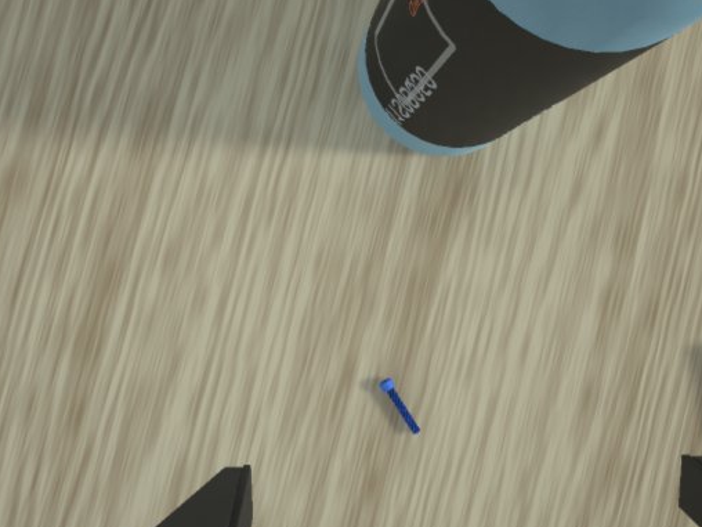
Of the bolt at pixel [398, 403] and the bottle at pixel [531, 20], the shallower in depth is the bottle.
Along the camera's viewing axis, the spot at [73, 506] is 8 inches out.
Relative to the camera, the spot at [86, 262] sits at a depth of 8 inches.
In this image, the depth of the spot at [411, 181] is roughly 9 inches.
